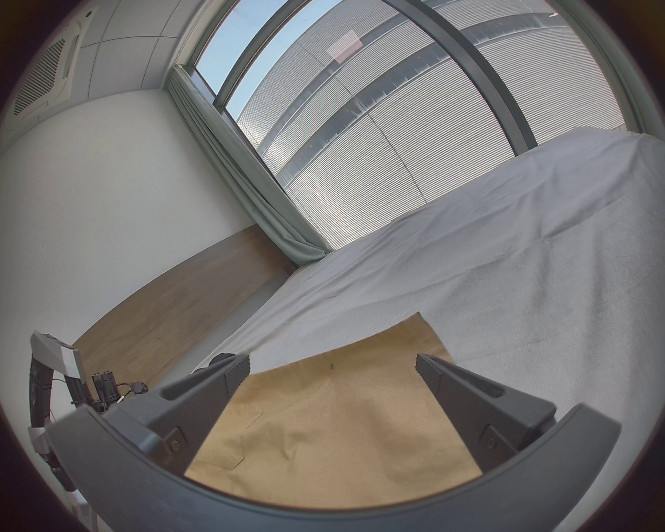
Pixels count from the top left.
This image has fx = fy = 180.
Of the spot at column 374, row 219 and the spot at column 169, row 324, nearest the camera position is the spot at column 169, row 324.
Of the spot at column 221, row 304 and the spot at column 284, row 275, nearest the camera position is the spot at column 221, row 304.
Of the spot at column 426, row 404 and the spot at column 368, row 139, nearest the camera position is the spot at column 426, row 404.
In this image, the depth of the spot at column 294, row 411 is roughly 19.2 centimetres.
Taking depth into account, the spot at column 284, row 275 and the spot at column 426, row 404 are 122.0 centimetres apart.
